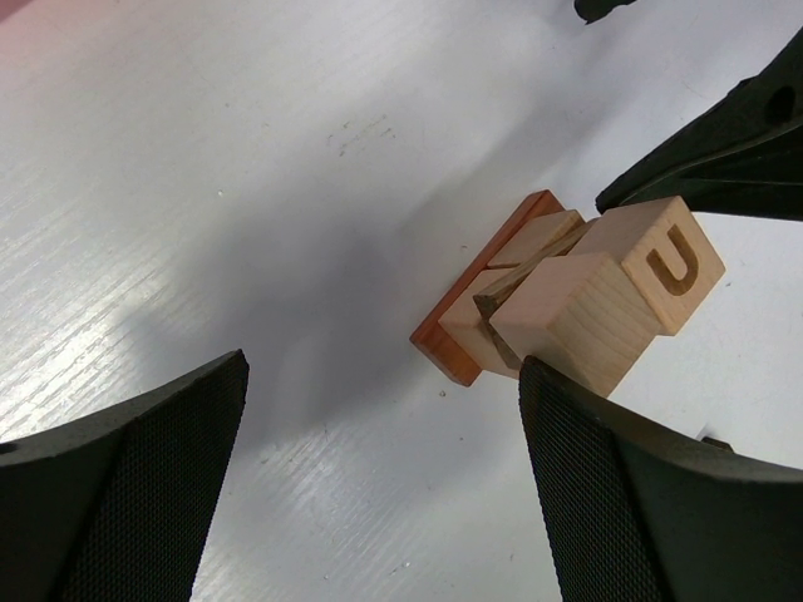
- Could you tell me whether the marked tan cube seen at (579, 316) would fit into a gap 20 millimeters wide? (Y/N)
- N
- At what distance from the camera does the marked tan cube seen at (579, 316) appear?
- approximately 130 millimeters
